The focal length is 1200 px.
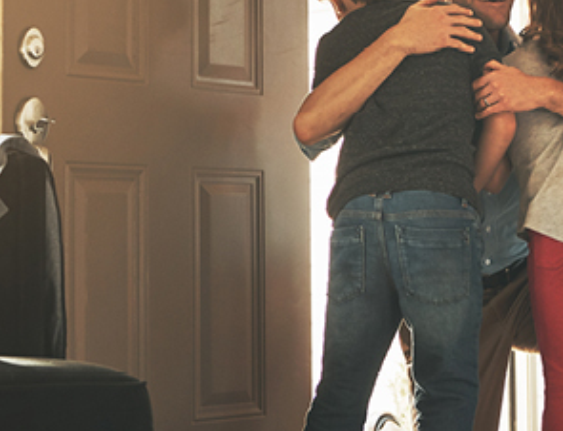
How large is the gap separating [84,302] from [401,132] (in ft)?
2.58

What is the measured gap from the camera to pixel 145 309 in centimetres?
271

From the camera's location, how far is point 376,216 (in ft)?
7.72

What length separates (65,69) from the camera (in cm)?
257

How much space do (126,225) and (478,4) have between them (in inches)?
36.1

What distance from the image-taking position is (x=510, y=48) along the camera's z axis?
2.74 meters

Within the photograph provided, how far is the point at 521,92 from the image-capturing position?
95.3 inches

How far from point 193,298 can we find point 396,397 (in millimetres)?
619

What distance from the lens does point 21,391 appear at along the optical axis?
1.69 metres

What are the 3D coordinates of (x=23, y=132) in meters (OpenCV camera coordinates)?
(-0.53, -0.17, 2.47)

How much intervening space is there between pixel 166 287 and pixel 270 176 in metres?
0.41

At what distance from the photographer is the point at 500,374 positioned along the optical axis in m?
2.71

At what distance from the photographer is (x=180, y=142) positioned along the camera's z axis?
2776 mm

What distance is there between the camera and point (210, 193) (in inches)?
112

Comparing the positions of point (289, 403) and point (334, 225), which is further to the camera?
point (289, 403)

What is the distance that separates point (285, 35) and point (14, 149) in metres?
1.11

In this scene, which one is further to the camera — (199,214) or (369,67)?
(199,214)

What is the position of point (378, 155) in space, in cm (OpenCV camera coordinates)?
(19, -12, 237)

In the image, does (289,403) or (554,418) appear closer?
(554,418)

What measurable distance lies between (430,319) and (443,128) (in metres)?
0.37

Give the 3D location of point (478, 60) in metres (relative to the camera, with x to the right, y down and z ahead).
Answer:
(0.40, -0.31, 2.43)
